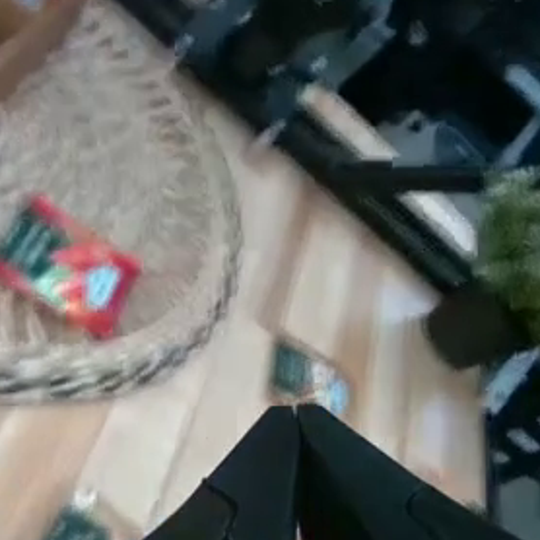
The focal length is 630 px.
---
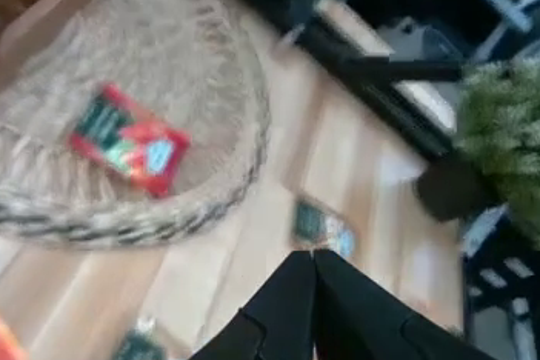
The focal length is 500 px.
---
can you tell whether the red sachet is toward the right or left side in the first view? left
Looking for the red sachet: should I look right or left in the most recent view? left
